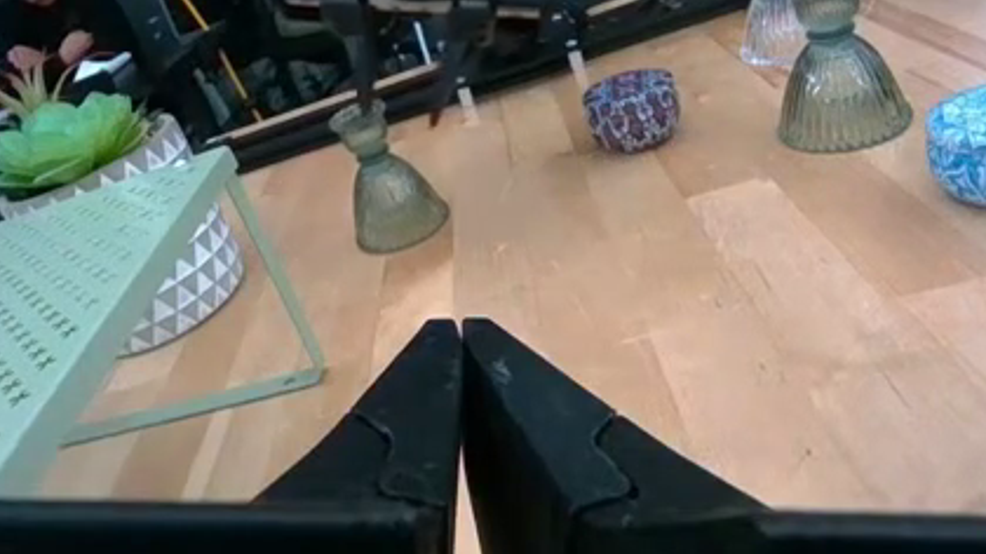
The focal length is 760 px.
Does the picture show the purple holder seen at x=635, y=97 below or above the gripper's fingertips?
Above
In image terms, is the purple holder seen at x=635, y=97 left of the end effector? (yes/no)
No
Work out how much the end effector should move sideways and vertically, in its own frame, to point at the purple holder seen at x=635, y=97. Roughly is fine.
Right by 0.16 m and down by 0.04 m
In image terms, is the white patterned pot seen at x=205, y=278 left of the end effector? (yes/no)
Yes
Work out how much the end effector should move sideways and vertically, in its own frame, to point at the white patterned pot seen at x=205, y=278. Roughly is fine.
Left by 0.14 m and down by 0.17 m
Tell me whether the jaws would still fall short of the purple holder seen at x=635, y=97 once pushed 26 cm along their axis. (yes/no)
Yes
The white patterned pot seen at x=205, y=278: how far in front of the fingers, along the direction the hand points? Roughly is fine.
Around 0.39 m
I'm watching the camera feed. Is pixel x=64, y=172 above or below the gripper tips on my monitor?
Above
